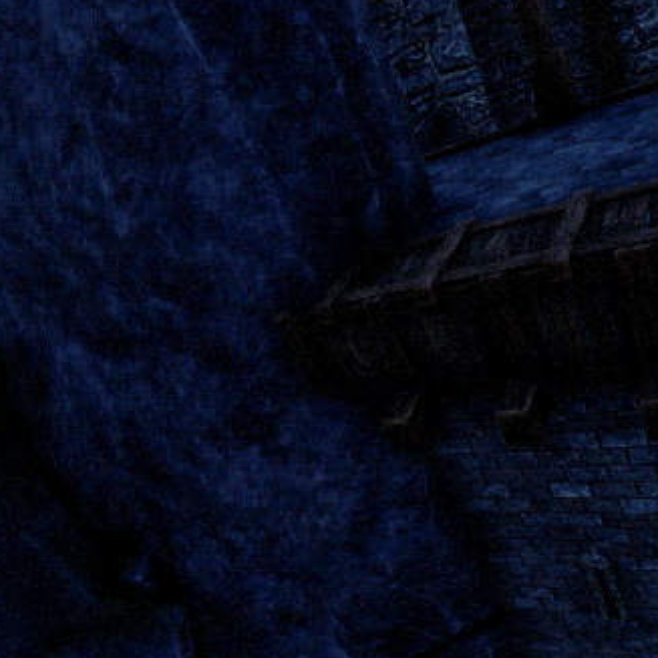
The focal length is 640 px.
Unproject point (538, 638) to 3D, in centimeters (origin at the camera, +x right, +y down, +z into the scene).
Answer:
(234, 347, 674)

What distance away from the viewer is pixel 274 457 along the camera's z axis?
6120 mm

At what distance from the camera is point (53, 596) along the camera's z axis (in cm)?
688

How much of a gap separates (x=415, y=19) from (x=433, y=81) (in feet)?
2.73

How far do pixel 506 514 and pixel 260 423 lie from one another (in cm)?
247

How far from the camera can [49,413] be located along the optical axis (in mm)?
7336

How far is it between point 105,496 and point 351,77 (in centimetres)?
492

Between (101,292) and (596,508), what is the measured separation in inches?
197

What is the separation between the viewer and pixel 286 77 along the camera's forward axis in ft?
19.3

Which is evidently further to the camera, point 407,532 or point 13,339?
point 13,339

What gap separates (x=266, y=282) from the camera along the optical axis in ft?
19.4

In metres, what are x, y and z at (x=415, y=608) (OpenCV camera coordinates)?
(0.91, 2.90, 6.39)

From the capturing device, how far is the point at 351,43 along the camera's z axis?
20.0ft

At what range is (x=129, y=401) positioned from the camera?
6572 millimetres

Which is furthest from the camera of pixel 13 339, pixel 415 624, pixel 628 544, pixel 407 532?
pixel 13 339

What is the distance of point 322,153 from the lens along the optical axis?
5887 mm

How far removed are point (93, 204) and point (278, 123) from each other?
1889 mm

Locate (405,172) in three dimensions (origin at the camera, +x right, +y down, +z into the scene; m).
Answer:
(0.75, -1.46, 6.18)

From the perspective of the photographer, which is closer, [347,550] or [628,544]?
[628,544]

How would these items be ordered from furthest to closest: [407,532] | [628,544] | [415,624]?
[415,624] > [407,532] > [628,544]

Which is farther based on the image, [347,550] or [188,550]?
[188,550]

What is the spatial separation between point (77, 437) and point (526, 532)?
4.77 m

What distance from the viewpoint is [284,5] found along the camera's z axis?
592 cm
